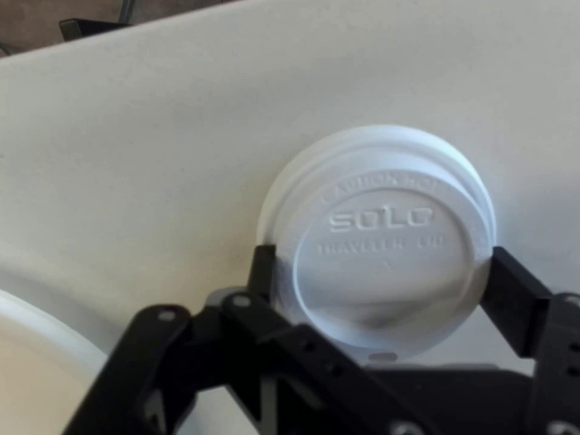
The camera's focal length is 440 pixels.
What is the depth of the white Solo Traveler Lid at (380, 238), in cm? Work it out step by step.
True size ≈ 8.3 cm
Endpoints: (277, 178), (481, 297)
Apparent size = sqrt((481 - 277)^2 + (297 - 178)^2) = 236 px
Distance from the camera = focal length * true size / apparent size = 440 * 8.3 / 236 = 15.5 cm
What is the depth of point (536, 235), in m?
0.170
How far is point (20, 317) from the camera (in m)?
0.161
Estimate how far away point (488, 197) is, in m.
0.160
